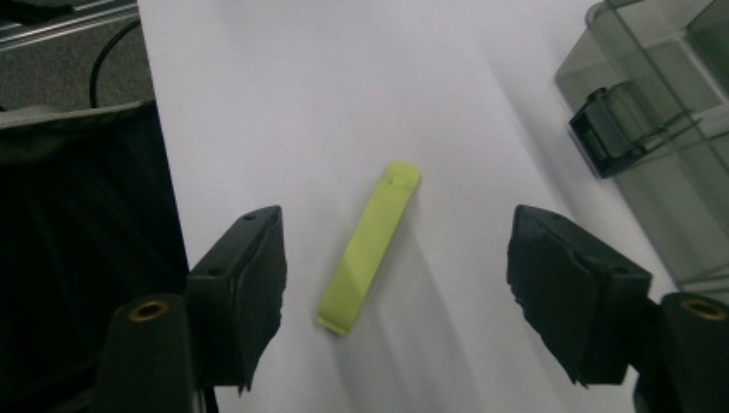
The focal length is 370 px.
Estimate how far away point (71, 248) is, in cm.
18.6
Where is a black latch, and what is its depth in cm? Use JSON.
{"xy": [609, 129], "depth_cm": 12.6}
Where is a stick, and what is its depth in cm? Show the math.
Pixel: (370, 246)
Opposite edges: (329, 329), (405, 163)
Apparent size = sqrt((405 - 329)^2 + (329 - 163)^2) = 183 px
Real size ≈ 6.8 cm
Depth = focal length * real size / apparent size = 370 * 6.8 / 183 = 13.7 cm
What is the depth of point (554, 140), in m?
0.15
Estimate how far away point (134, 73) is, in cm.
95.1
